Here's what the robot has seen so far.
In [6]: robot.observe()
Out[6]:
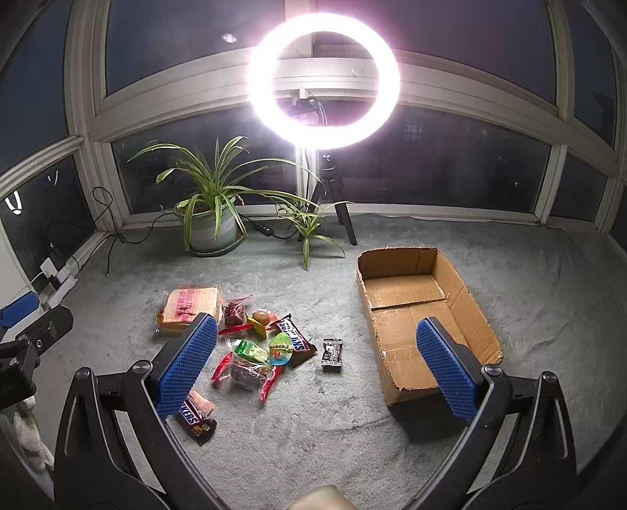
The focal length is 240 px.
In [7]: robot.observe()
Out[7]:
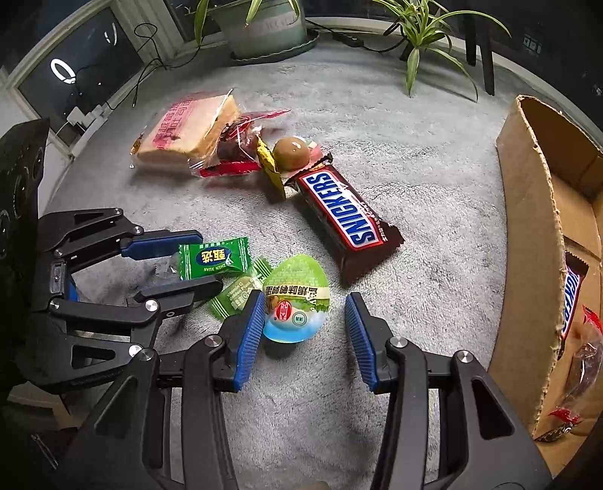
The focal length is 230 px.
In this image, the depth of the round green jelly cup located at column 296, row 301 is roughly 11.1 cm.
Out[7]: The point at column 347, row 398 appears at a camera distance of 10.4 cm.
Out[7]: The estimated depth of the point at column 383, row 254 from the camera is 12.8 cm.
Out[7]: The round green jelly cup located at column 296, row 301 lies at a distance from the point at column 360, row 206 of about 6.3 cm.
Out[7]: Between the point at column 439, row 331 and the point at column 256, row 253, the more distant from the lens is the point at column 256, row 253.
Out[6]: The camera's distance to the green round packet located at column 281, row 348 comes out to 31.5 cm.
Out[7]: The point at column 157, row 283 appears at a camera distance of 15.6 cm.
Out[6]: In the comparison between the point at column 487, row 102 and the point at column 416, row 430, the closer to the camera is the point at column 416, row 430.
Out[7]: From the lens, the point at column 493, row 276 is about 11.0 cm away.
